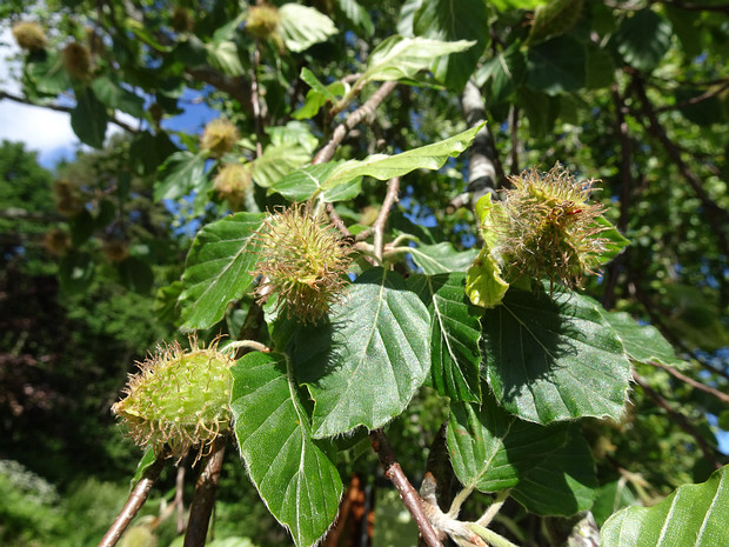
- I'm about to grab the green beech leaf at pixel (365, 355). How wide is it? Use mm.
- Close to 30 mm.
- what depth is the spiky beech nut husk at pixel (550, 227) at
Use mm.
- About 111 mm.
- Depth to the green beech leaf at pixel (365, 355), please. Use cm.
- Approximately 11.8 cm.
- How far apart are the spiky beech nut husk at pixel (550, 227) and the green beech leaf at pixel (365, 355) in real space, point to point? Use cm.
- About 4.9 cm, straight-line.
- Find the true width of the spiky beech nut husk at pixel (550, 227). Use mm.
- My estimate is 23 mm.
